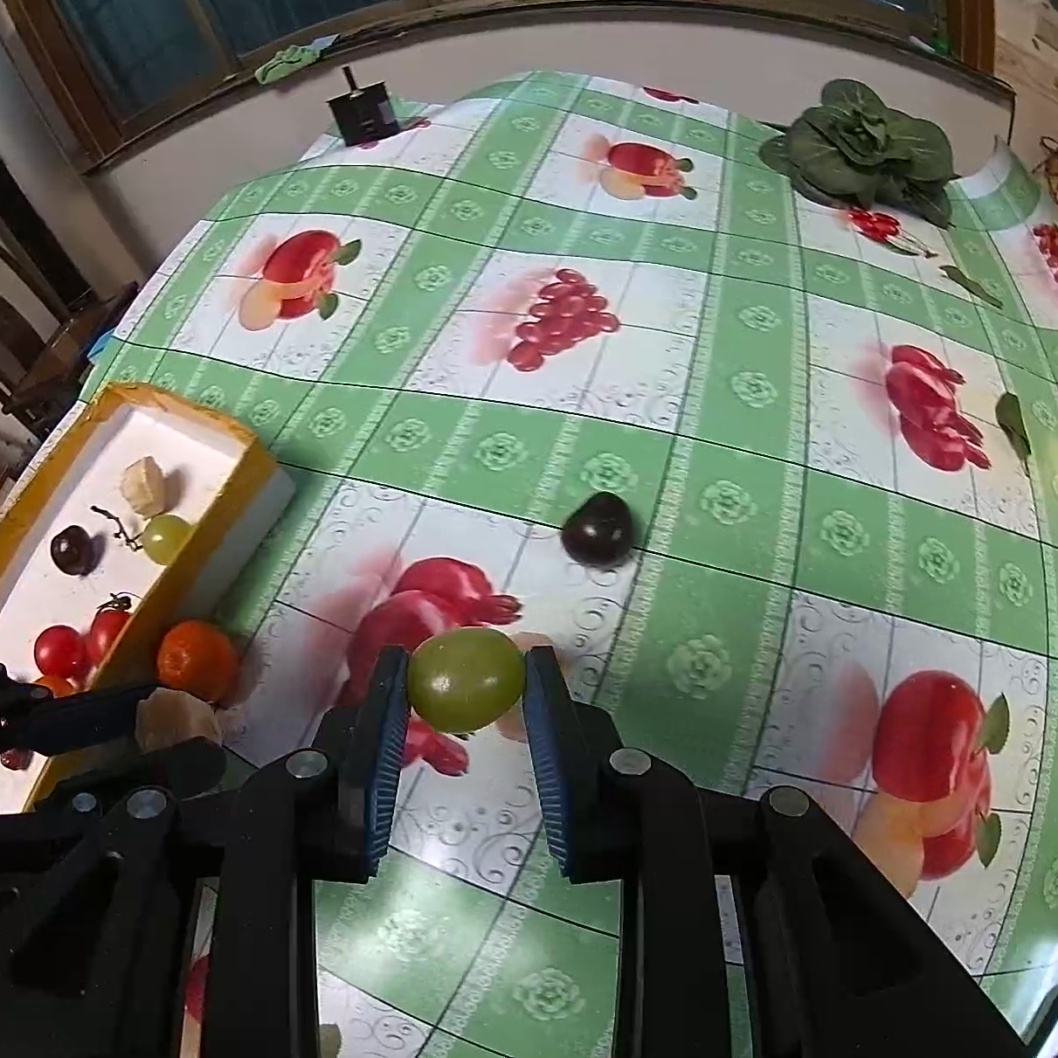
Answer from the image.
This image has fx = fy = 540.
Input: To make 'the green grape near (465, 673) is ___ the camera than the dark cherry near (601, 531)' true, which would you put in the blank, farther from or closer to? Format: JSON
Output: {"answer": "closer to"}
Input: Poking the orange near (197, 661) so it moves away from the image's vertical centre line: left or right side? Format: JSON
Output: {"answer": "right"}
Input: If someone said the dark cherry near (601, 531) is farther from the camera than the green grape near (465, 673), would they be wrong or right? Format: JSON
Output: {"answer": "right"}
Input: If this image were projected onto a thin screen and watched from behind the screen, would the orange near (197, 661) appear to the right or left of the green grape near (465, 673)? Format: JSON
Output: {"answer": "right"}
